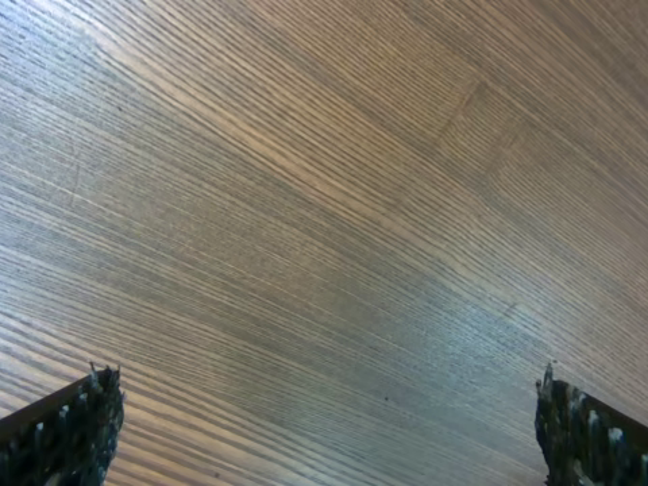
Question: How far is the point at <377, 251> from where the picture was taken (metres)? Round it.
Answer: 0.24 metres

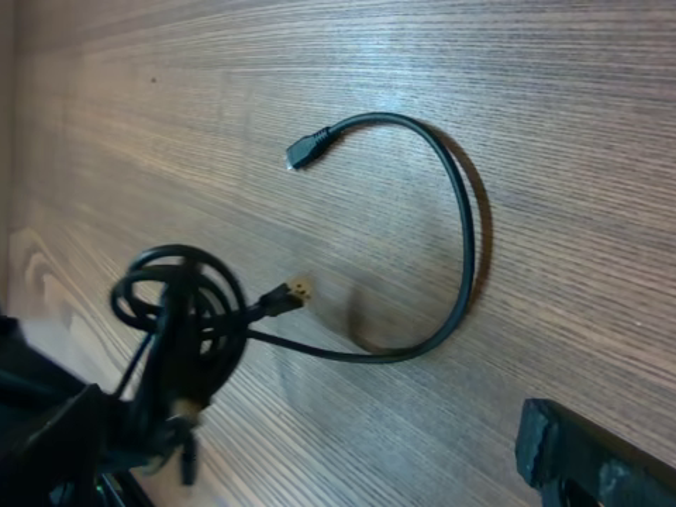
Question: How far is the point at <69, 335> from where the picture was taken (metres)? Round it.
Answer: 0.63 metres

